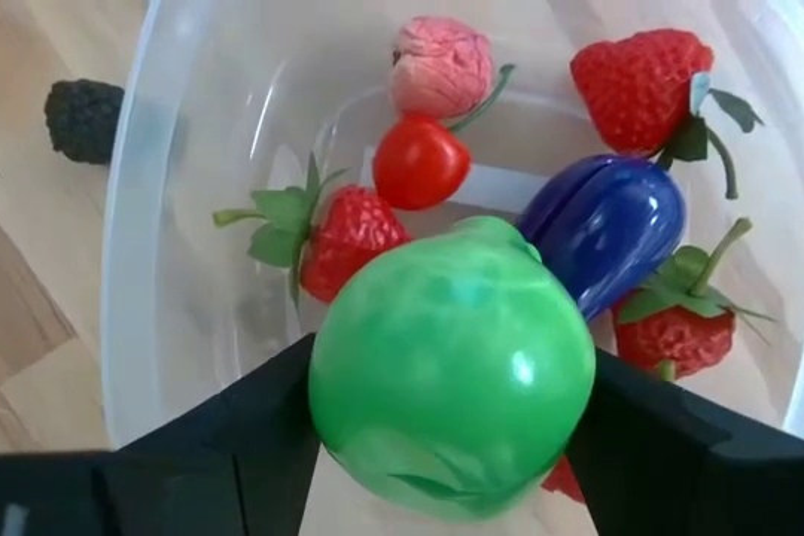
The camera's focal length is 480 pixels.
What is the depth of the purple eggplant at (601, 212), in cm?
11.8
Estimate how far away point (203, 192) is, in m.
0.15
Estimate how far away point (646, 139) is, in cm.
12.4
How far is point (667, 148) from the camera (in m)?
0.12
